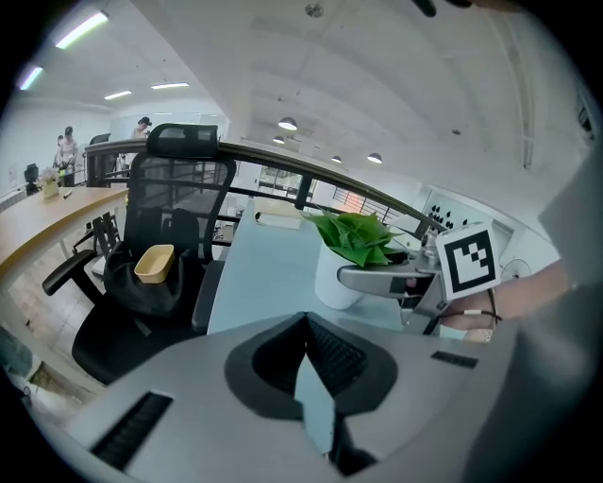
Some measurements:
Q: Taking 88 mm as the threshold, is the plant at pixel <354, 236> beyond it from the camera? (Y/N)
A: Y
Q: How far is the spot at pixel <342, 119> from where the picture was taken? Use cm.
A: The depth is 388.0 cm.
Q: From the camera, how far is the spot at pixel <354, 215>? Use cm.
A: The camera is 17.2 cm from the spot at pixel <354, 215>.
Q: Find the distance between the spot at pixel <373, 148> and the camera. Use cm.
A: Estimated at 494.5 cm.
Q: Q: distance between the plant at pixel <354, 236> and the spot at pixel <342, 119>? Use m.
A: My estimate is 5.740 m.
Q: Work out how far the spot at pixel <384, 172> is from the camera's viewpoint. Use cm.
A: Looks like 484.7 cm.
